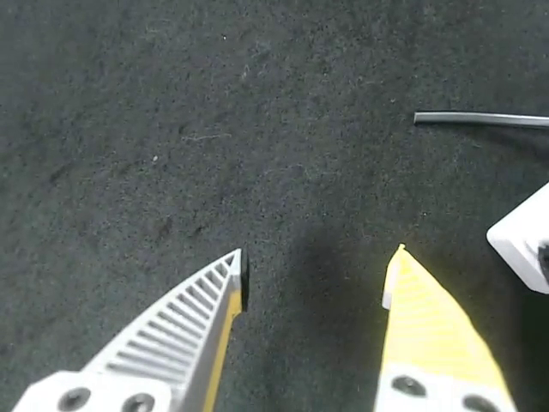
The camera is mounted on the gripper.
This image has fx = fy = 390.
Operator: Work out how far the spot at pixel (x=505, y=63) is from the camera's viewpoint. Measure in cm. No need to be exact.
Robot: 16
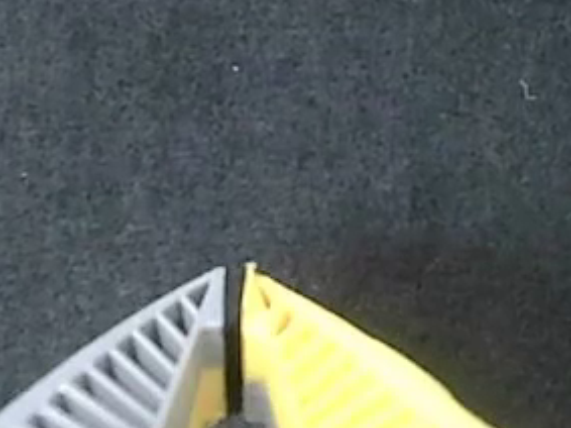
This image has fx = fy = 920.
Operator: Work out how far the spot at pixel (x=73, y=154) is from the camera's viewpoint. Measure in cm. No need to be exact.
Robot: 15
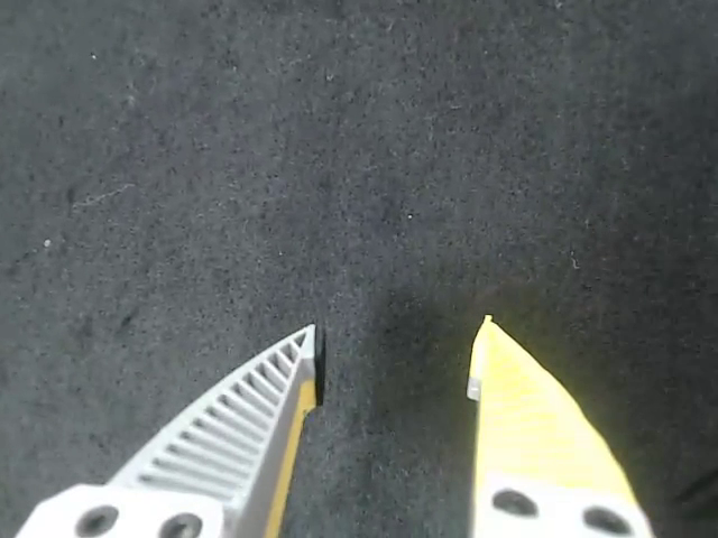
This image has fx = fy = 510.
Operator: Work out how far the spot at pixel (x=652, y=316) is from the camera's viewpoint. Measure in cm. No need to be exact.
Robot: 14
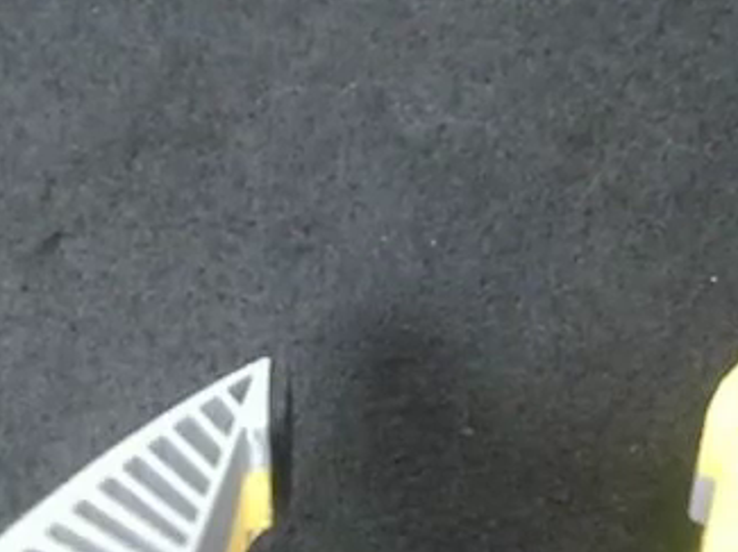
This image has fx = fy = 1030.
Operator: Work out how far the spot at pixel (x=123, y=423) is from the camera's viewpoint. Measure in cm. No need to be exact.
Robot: 14
